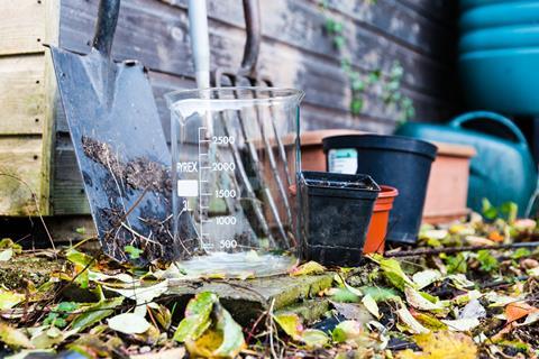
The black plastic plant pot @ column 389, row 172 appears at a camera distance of 1.3 m.
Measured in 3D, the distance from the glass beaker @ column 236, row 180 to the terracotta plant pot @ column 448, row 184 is 0.7 m.
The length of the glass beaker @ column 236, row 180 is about 0.2 m.
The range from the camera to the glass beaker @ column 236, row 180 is 1.1 m.
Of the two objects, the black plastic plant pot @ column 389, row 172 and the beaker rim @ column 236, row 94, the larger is the beaker rim.
